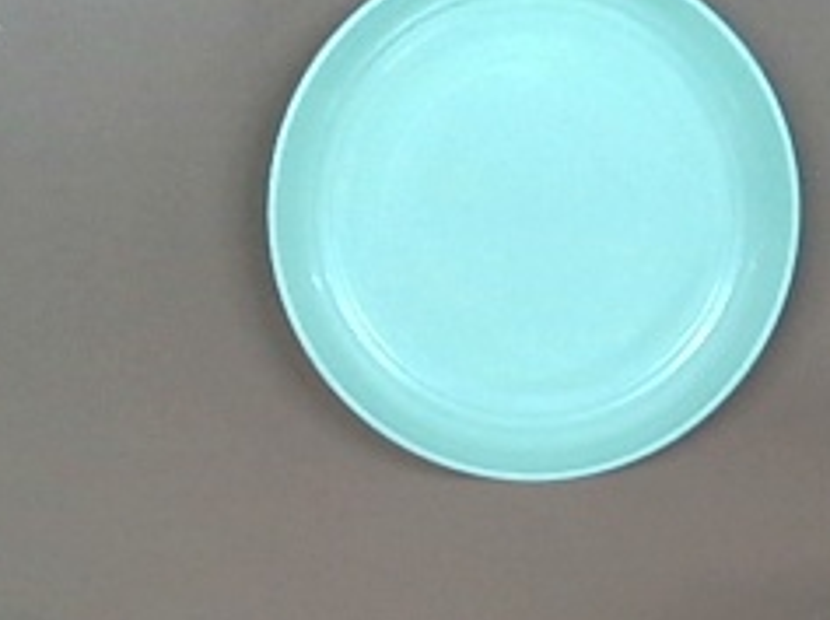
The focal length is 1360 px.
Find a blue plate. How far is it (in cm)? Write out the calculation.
Position in the image: (530, 173)
Opposite edges: (271, 211), (796, 211)
Span in the image = 796 - 271 = 525 px
Actual span ~ 19.6 cm
Depth = focal length * actual span / span in the image = 1360 * 19.6 / 525 = 50.8 cm
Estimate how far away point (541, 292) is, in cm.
53.2
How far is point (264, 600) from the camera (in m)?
0.571
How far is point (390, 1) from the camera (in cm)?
48.5
